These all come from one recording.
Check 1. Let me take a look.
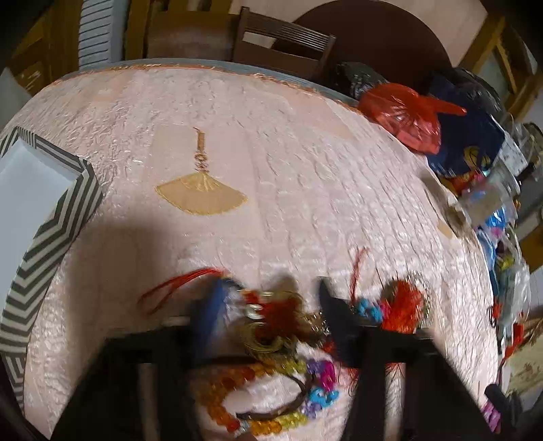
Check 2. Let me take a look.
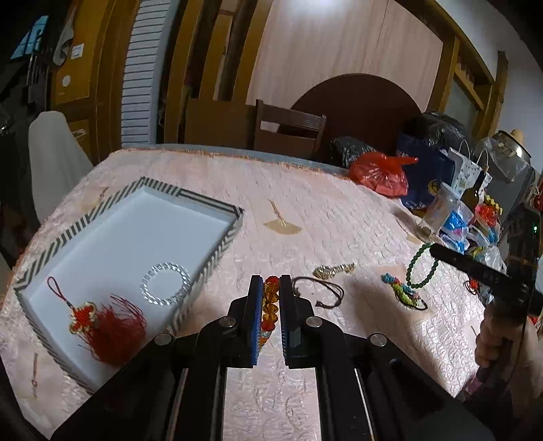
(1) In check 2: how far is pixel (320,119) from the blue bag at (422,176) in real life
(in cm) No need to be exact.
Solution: 62 cm.
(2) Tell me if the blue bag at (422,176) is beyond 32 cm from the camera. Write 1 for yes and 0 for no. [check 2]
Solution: 1
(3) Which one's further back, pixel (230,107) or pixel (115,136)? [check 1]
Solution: Pixel (230,107).
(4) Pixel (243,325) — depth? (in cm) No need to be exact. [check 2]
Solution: 8 cm.
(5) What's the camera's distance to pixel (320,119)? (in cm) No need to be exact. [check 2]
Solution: 99 cm.
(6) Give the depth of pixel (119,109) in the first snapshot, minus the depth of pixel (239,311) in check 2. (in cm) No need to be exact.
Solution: 9 cm.
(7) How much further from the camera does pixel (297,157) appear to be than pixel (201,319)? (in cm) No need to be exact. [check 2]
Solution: 85 cm.
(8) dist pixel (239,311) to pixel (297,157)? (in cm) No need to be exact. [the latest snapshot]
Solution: 107 cm.
